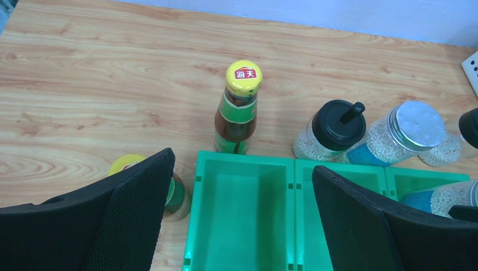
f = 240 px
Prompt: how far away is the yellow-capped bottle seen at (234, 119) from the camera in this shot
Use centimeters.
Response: 25.8cm

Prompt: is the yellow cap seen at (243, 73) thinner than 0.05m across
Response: yes

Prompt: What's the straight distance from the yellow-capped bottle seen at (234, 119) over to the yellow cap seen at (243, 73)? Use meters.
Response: 0.059m

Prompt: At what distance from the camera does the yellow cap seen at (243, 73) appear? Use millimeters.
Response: 213mm

